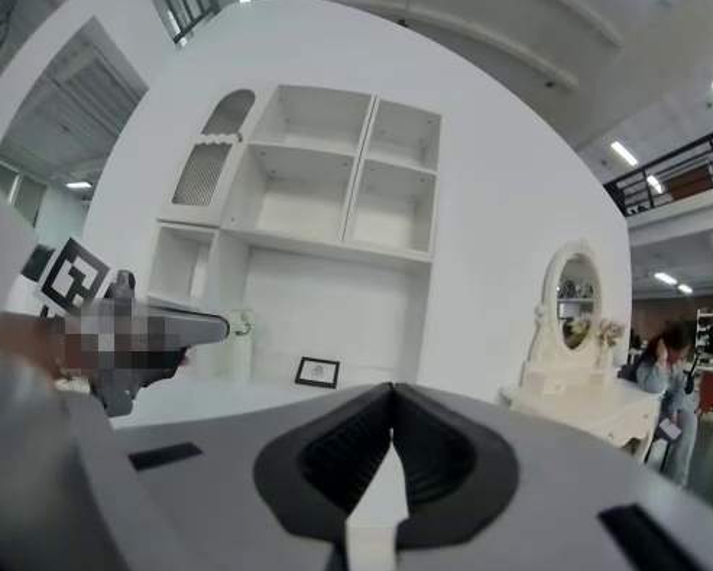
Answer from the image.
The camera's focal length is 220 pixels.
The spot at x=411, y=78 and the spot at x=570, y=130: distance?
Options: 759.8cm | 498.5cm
498.5cm
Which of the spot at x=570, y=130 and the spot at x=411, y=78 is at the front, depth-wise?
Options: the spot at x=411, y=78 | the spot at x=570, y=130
the spot at x=411, y=78
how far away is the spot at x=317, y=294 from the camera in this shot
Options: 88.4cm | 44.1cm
88.4cm
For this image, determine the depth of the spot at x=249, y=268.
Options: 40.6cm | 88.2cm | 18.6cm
88.2cm
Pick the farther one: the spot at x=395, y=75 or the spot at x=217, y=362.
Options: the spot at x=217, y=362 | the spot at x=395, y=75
the spot at x=395, y=75
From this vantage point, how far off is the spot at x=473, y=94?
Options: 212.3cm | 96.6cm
96.6cm
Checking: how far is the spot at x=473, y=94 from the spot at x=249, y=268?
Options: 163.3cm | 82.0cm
163.3cm
